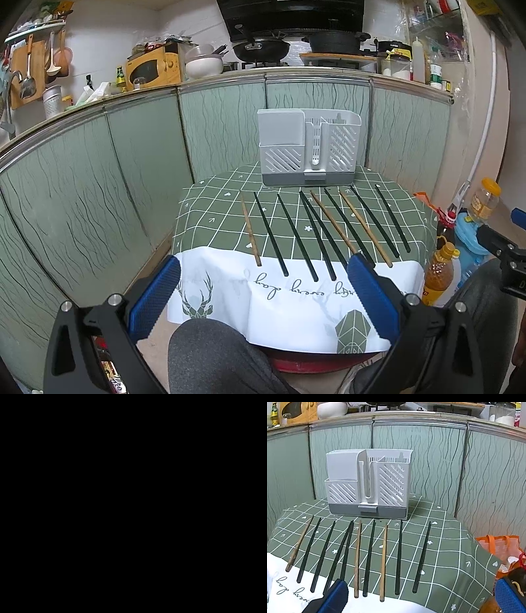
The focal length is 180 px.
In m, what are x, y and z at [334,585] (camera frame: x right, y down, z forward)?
(-0.038, 0.045, 0.096)

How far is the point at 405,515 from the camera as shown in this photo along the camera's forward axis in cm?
49.6

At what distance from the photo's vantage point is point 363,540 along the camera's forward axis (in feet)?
1.371

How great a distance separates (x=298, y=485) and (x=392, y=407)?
2.548ft

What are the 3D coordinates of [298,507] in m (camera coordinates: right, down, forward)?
(-0.346, -0.010, 0.569)

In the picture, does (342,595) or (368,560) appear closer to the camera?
(342,595)

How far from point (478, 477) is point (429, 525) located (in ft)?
1.400

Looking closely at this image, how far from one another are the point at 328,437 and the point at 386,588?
0.924 m

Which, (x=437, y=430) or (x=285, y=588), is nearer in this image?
(x=285, y=588)

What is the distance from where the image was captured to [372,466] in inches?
17.80

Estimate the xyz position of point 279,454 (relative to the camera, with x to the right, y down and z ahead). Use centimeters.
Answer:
(-63.7, -30.2, 80.0)

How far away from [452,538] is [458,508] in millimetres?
454

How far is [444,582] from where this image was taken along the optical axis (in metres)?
0.300

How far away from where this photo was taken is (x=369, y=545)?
396 millimetres

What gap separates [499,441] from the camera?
645 mm

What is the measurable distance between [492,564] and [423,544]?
0.184 m

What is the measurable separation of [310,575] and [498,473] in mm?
786

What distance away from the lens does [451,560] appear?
0.349m

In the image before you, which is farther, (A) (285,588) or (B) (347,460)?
(B) (347,460)

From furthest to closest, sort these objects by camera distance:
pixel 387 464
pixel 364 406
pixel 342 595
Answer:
1. pixel 364 406
2. pixel 387 464
3. pixel 342 595

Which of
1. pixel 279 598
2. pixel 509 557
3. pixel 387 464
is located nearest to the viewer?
pixel 279 598

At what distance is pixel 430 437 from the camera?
0.764 m

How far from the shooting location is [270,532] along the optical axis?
0.807 meters
